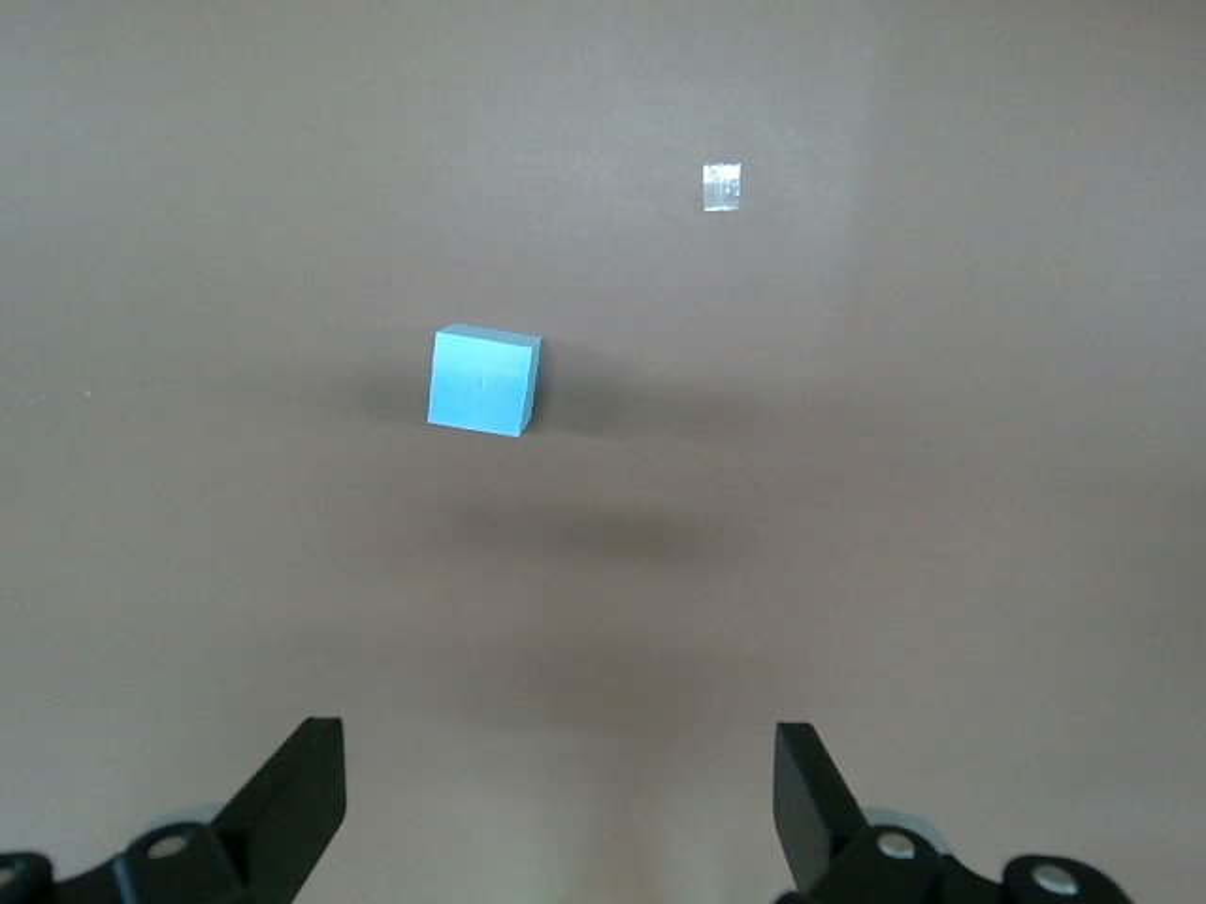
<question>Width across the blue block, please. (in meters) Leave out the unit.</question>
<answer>0.068</answer>
